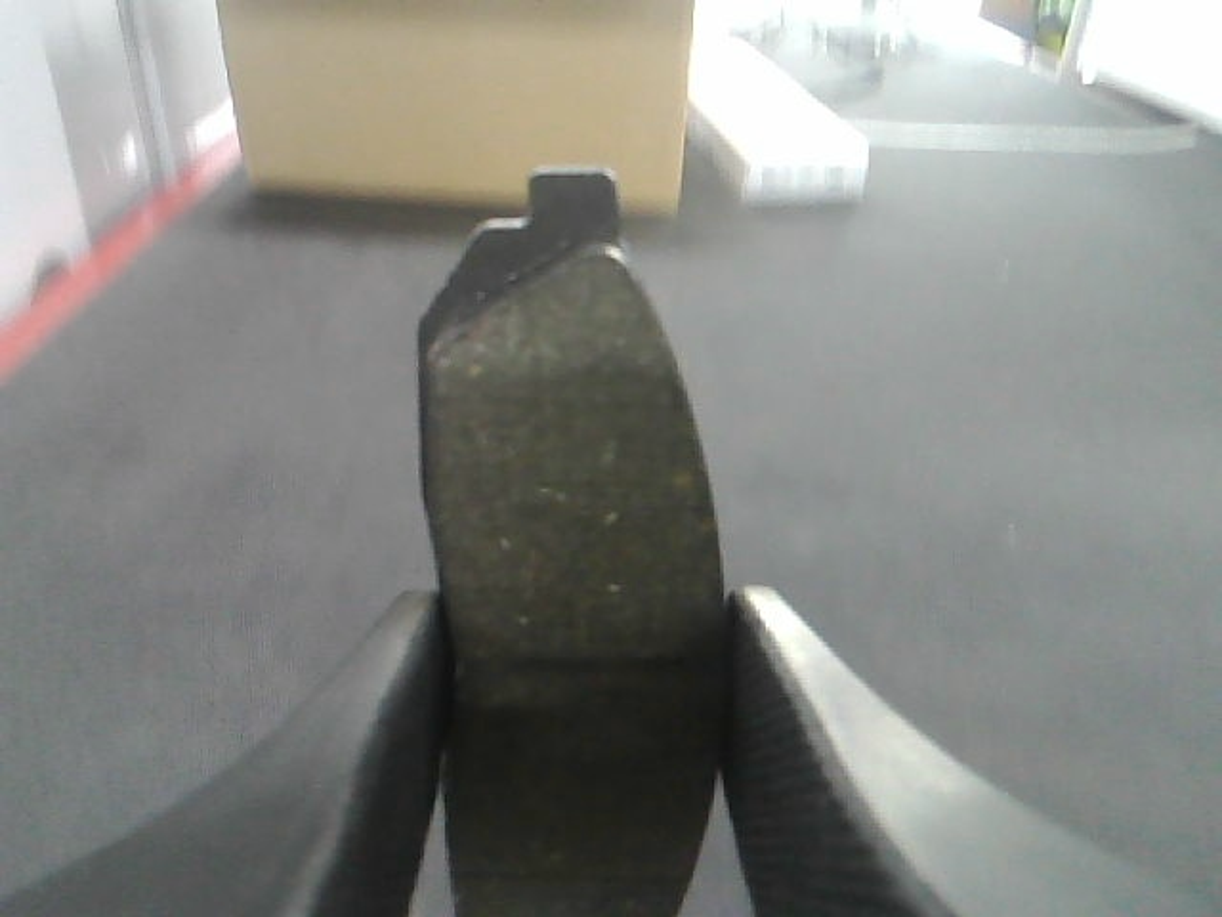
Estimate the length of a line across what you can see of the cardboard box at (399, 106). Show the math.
True size: about 44.2 cm
Edge pixels: (235, 106), (684, 106)
Size in the image = 684 - 235 = 449 px
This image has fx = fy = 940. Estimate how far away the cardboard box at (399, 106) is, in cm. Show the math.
Depth = focal length * true size / size in the image = 940 * 44.2 / 449 = 92.5 cm
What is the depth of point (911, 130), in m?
1.279
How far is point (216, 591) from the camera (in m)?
0.471
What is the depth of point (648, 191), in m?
0.966
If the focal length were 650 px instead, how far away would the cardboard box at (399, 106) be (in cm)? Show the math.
Depth = focal length * true size / size in the image = 650 * 44.2 / 449 = 64.0 cm
